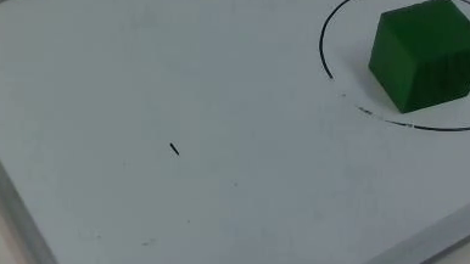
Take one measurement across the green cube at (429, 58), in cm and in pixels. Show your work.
Physical size: about 6.8 cm
Opposite edges: (415, 4), (441, 102)
Size in pixels = sqrt((441 - 415)^2 + (102 - 4)^2) = 101 px
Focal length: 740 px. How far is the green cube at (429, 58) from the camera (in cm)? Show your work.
Depth = focal length * physical size / size in pixels = 740 * 6.8 / 101 = 49.8 cm
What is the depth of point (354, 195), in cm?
47.1
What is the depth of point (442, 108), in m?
0.509
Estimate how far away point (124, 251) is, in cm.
46.2
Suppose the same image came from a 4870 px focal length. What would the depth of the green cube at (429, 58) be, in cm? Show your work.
Depth = focal length * physical size / size in pixels = 4870 * 6.8 / 101 = 327.9 cm
